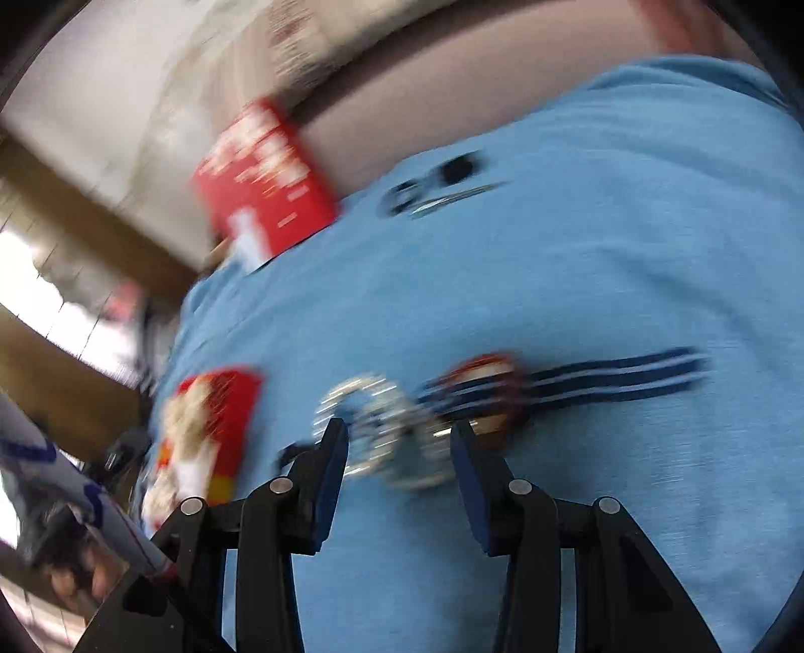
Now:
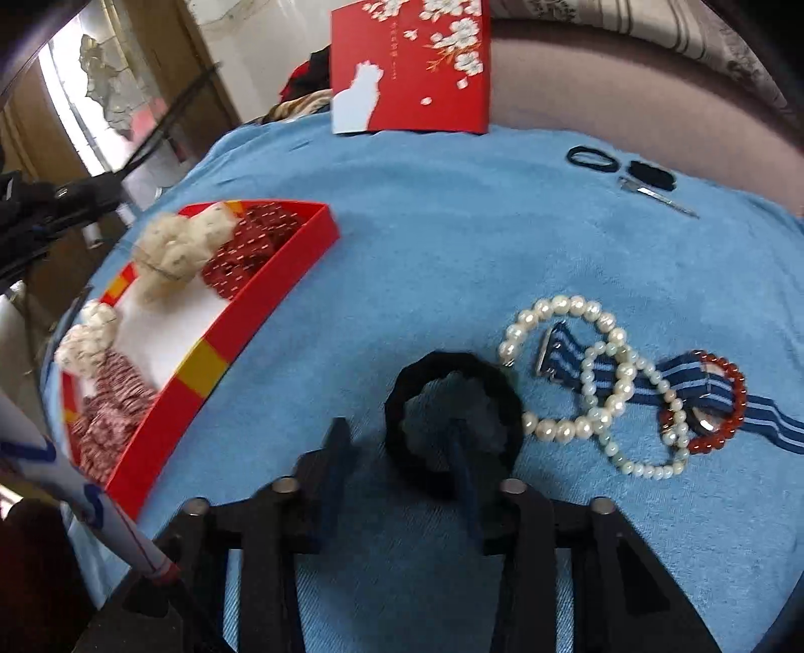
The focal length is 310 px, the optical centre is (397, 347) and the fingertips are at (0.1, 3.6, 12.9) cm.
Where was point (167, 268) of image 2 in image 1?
[186, 435]
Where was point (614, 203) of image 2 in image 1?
[410, 242]
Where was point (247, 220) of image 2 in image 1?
[215, 387]
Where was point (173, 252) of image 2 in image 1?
[185, 424]
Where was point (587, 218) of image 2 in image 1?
[387, 277]
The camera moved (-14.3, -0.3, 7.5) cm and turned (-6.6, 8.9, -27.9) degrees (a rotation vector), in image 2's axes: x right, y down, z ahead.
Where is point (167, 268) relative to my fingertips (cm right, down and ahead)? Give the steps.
Same point in image 1: (186, 435)
Lens distortion: too large to triangulate
Estimated depth ≈ 20.2 cm
Right of the camera ≈ -19.3 cm
Down from the camera ≈ -6.6 cm
Offset = (right, down, depth) − fingertips = (-19.3, -6.6, 20.2) − (0.1, 3.6, 12.9) = (-19.4, -10.2, 7.3) cm
Between the fingers? no
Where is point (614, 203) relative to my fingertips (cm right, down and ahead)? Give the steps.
Same point in image 1: (410, 242)
Lens distortion: too large to triangulate
Estimated depth ≈ 17.1 cm
Right of the camera ≈ 16.3 cm
Down from the camera ≈ -10.8 cm
Offset = (right, down, depth) − fingertips = (16.3, -10.8, 17.1) − (0.1, 3.6, 12.9) = (16.2, -14.4, 4.2) cm
Between the fingers? no
